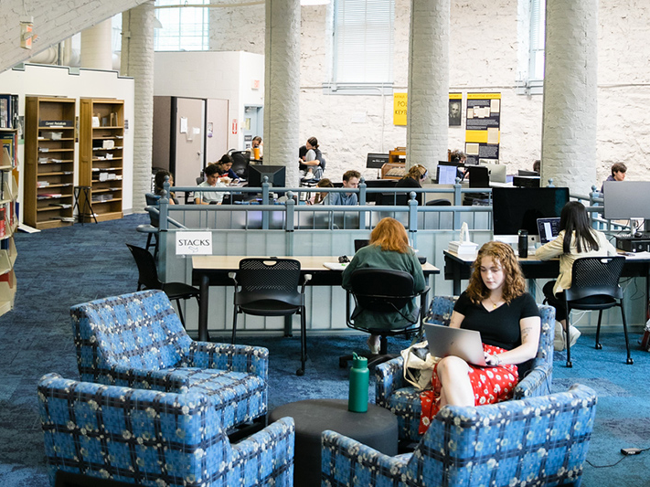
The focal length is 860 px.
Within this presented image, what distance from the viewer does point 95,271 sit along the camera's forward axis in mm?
10185

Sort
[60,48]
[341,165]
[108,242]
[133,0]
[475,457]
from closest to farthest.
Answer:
[475,457], [133,0], [108,242], [60,48], [341,165]

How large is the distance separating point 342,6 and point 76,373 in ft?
51.3

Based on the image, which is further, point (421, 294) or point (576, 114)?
point (576, 114)

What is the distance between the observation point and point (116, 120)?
15.5 meters

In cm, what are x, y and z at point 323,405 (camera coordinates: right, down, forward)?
(-1, 78, 415)

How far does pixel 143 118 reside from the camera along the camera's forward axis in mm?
16360

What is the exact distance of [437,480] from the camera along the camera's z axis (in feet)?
9.60

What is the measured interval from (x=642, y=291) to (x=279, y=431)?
5.32 meters

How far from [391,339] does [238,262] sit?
5.23ft

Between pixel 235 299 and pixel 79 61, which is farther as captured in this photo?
pixel 79 61

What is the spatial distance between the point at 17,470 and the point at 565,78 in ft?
23.4

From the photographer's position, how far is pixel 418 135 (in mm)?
14062

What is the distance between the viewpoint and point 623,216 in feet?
24.7

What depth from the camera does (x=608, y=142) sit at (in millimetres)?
17360

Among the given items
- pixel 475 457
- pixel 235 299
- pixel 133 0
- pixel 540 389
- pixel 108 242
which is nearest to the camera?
pixel 475 457

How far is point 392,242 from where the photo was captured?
5951 millimetres

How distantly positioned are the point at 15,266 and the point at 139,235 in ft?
10.5

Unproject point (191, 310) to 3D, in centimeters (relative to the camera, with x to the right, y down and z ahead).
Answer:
(-113, 57, 726)

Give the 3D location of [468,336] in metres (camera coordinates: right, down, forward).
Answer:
(0.69, 0.45, 4.14)

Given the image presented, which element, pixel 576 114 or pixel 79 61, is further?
pixel 79 61

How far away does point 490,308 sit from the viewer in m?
4.57

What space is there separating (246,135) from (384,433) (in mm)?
17513
